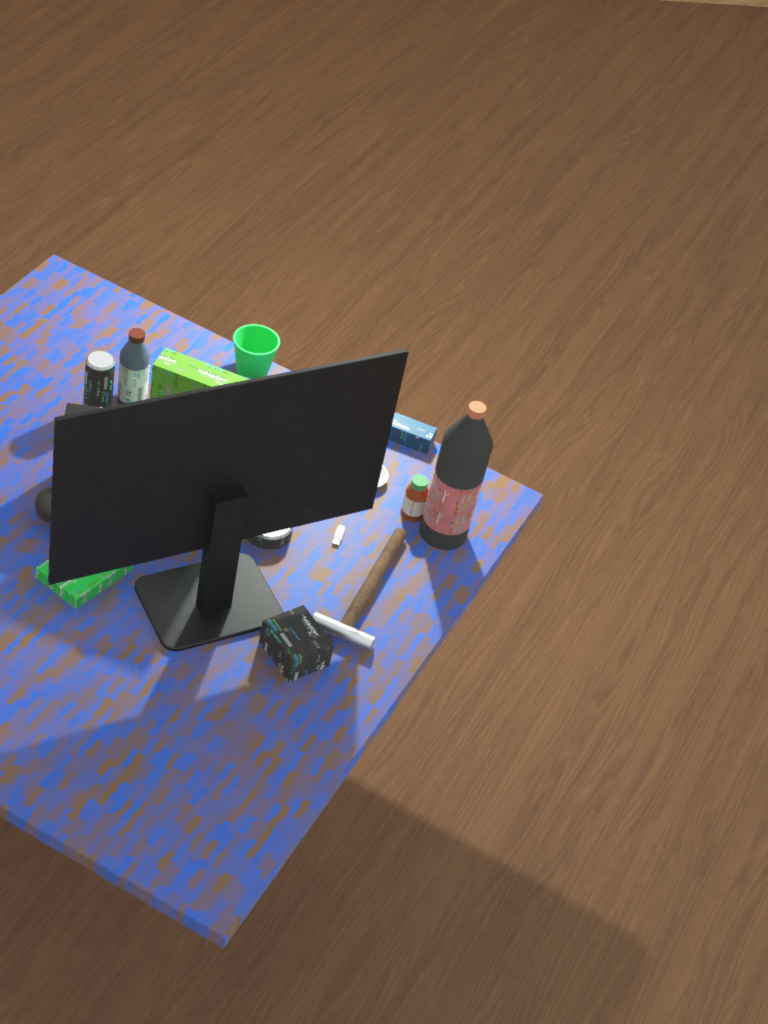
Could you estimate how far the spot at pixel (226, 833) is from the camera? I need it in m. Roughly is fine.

2.6

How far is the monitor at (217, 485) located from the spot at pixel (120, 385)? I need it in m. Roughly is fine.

0.6

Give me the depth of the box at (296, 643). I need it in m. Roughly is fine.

2.8

